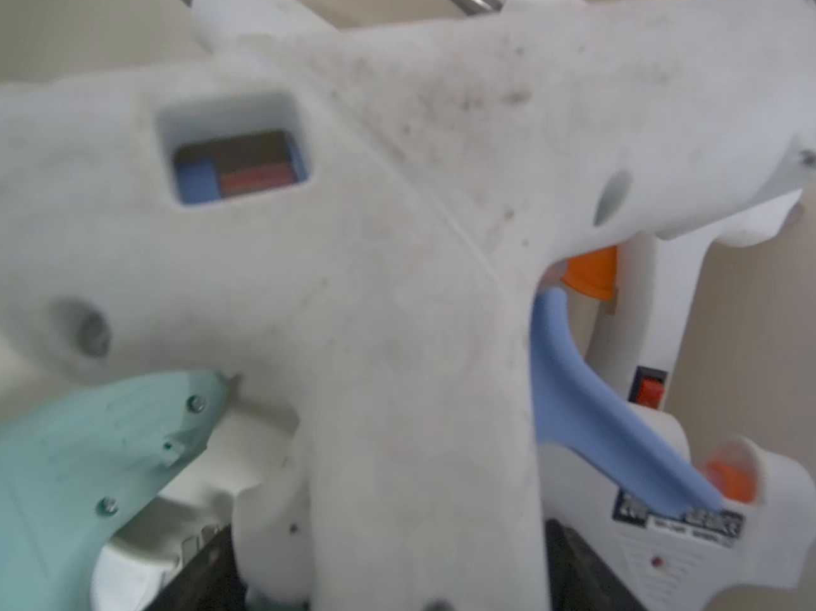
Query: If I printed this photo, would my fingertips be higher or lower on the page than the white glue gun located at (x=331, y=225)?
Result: Lower.
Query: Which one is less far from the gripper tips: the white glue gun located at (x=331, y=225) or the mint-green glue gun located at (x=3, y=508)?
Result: The white glue gun.
